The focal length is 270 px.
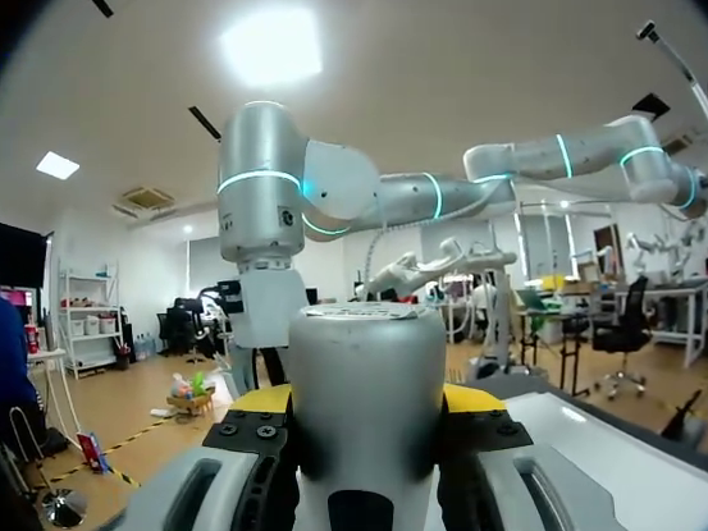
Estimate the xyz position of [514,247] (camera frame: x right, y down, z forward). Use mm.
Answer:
(2842, -335, 4232)

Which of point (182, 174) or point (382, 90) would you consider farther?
point (182, 174)

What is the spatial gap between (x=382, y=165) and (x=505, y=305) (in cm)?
236.5

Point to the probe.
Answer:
(364, 390)

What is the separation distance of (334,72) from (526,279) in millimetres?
4269

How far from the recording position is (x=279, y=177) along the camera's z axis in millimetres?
265

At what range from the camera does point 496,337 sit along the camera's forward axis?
1944 mm

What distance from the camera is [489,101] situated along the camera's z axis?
1.971 meters

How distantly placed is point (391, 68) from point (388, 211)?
1.905 metres

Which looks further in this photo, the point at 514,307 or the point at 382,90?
the point at 514,307

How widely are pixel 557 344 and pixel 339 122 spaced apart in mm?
4020

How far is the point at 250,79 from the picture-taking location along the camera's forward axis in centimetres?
156.2

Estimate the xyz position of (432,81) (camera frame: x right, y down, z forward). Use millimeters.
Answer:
(615, -1537, 1798)

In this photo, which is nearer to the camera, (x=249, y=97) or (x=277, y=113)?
(x=277, y=113)

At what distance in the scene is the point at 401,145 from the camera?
9.473 feet

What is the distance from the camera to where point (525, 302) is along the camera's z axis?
2020 millimetres

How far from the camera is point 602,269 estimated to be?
137.91 inches

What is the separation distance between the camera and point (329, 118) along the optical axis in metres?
2.309
